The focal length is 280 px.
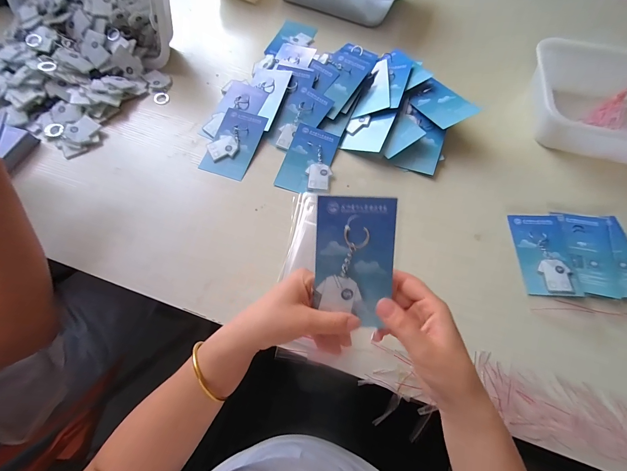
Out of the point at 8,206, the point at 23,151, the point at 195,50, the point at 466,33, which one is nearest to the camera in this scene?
the point at 8,206

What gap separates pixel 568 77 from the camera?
60.6 centimetres

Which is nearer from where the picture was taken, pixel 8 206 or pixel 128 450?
pixel 128 450

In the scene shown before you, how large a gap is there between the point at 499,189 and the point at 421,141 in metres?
0.162

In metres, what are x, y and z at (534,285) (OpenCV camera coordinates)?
(0.330, 0.074, 0.422)

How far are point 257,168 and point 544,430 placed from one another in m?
0.531

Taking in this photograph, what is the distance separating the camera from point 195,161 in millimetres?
498

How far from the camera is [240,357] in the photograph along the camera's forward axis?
28.1 centimetres

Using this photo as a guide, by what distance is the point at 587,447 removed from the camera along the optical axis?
0.322 m

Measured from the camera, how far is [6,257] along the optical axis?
0.342 meters

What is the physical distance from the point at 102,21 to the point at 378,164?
0.620 m

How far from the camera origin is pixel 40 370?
49.6cm

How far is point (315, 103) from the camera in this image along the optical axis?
52.7 centimetres

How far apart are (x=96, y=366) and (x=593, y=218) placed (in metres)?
0.955

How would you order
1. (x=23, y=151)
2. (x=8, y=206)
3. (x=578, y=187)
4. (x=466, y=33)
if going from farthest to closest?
1. (x=466, y=33)
2. (x=578, y=187)
3. (x=23, y=151)
4. (x=8, y=206)

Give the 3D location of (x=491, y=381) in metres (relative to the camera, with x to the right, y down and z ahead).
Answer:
(0.221, 0.182, 0.351)

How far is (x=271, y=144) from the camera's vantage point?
50.9cm

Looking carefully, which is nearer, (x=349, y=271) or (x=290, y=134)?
(x=349, y=271)

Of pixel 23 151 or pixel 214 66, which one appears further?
pixel 214 66

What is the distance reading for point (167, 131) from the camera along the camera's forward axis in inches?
20.66

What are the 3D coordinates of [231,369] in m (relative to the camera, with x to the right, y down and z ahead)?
(-0.082, 0.135, 0.284)

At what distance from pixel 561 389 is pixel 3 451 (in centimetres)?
89.8

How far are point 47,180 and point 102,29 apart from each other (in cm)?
32.5
